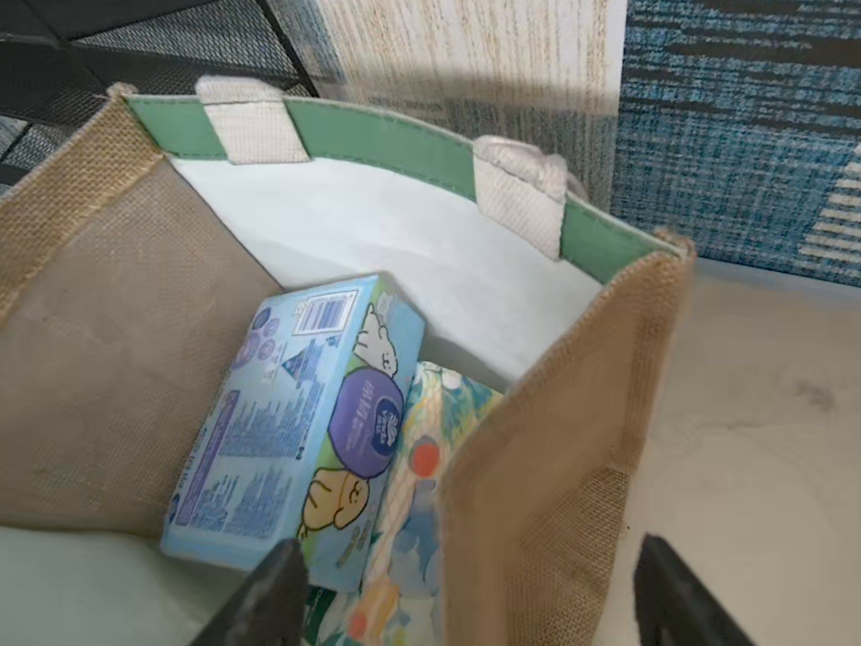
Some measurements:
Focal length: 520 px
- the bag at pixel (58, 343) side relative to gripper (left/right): left
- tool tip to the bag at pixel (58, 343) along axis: 12.8 centimeters
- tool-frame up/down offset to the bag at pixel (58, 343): down: 3.7 centimeters
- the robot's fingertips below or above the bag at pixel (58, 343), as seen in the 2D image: below
